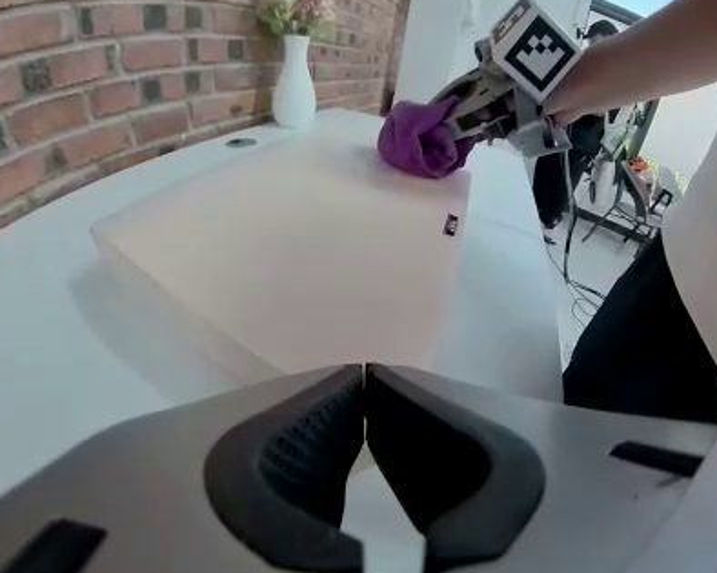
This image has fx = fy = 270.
Of the spot at [614, 259] and the spot at [126, 357], the one in front from the camera's view is the spot at [126, 357].
The additional distance from the camera to the spot at [561, 242], beyond the spot at [208, 64], is 146.5 cm.
Between the spot at [508, 271] and the spot at [588, 291], the nearer to the camera turns out to be the spot at [508, 271].
The estimated depth of the spot at [244, 110] from the camera is 51.7 cm.
A straight line from the spot at [561, 242] to the spot at [614, 259] would be 55.8 cm long.
